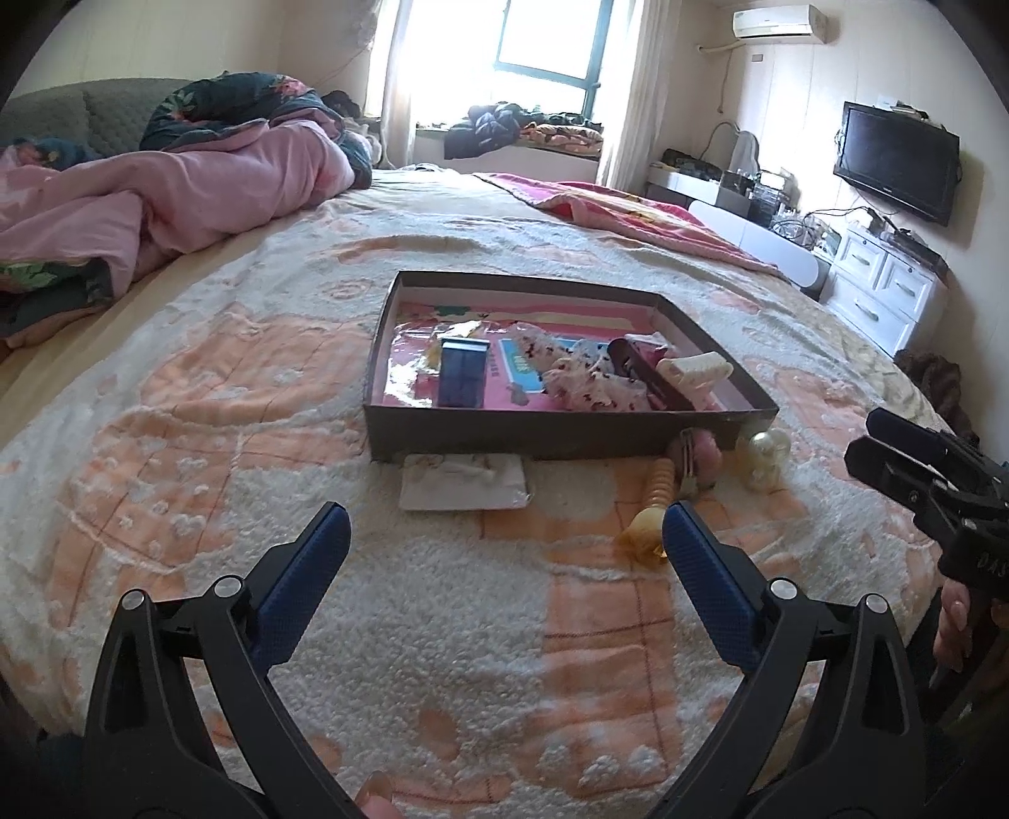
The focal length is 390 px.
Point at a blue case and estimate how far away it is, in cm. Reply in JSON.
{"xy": [463, 379], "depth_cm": 24.8}
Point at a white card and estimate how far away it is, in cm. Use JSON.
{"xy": [463, 481], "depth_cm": 19.8}
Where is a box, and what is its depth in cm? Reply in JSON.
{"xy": [569, 436], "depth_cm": 22.3}
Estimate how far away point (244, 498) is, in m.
0.173
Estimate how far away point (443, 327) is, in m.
0.351
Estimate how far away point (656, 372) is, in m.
0.285
